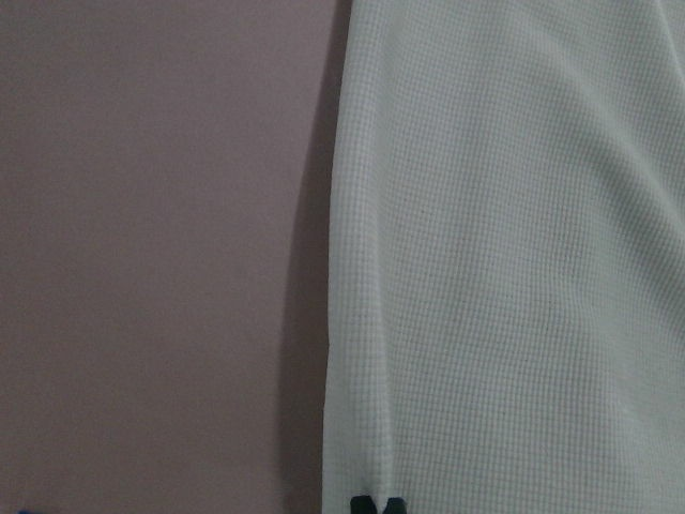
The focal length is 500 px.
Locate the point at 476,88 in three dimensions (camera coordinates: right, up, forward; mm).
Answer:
(53, 67, 196)

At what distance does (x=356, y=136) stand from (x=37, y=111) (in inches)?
4.08

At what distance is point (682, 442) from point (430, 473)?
0.114 m

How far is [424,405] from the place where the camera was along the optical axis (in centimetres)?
17.2

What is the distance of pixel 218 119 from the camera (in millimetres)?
172

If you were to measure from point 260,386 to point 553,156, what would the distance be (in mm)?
145

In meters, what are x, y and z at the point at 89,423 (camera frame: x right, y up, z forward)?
(-0.078, -0.050, 0.153)

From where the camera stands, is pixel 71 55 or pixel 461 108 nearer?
pixel 71 55

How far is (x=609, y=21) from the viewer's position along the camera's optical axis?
0.218m

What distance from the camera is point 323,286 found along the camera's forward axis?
0.176 metres

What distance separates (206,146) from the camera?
17.0cm

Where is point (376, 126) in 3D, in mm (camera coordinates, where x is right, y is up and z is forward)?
(12, 48, 182)

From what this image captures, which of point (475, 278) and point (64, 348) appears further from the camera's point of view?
point (475, 278)

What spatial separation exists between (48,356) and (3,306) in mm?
20

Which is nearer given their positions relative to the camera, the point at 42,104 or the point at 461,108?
the point at 42,104

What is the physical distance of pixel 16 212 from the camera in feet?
0.502

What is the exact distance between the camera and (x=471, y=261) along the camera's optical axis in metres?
0.184

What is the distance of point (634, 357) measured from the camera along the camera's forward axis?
0.199 metres

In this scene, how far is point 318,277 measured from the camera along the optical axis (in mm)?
176

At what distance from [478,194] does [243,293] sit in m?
0.095

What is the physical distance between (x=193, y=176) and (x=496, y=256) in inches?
4.45
